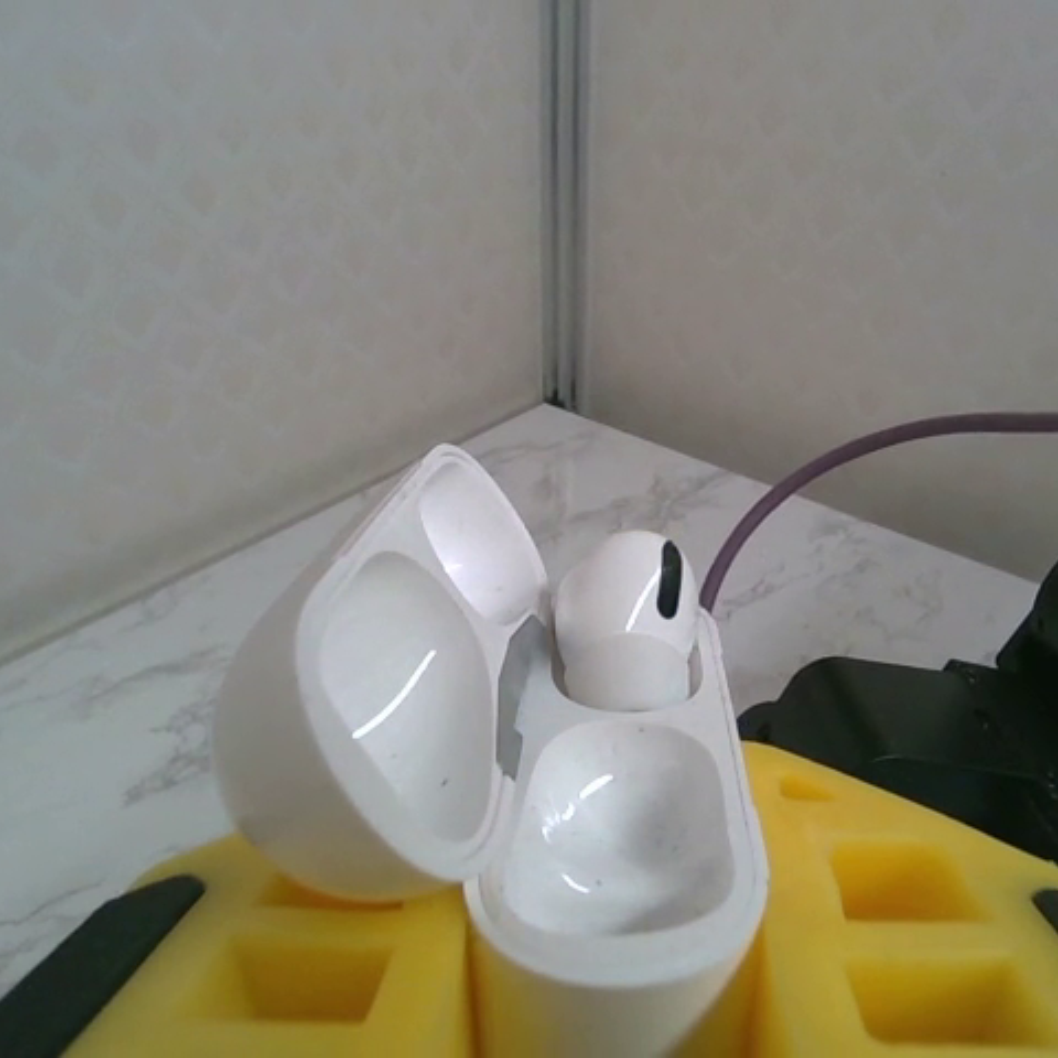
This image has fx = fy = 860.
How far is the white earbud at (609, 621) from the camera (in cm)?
8.5
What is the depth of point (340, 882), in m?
0.054
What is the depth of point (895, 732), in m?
0.196
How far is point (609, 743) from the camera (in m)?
0.071
